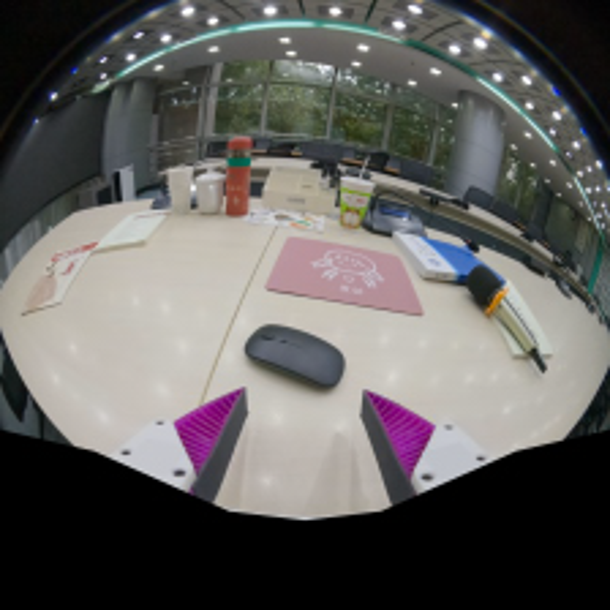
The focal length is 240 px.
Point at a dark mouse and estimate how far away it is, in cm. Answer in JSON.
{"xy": [292, 352], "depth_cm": 24.9}
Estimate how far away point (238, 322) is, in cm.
30.1
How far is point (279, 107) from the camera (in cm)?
351.7
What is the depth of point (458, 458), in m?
0.065
